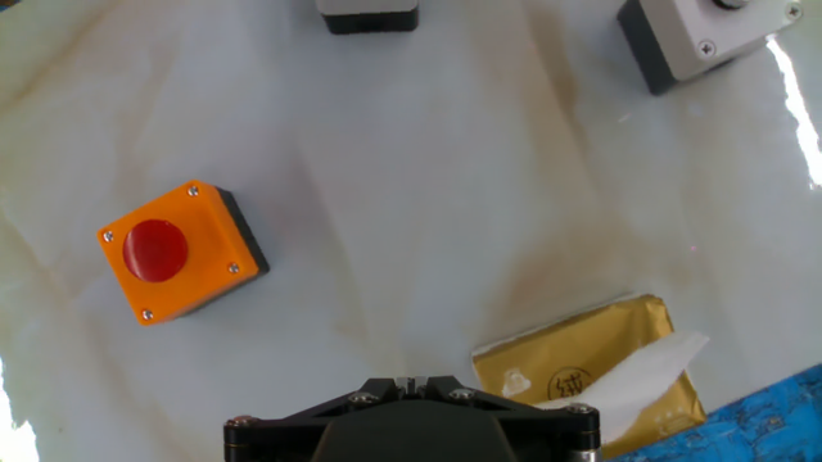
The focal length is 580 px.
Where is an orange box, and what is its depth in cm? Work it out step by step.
Location: (181, 249)
Edge pixels: (120, 281), (244, 219)
Size in pixels = √((244 - 120)² + (281 - 219)²) = 139 px
Actual size ≈ 9.3 cm
Distance from the camera = focal length · actual size / size in pixels = 580 · 9.3 / 139 = 38.8 cm
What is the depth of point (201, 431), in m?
0.447
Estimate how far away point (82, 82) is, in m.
0.462
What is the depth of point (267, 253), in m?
0.452
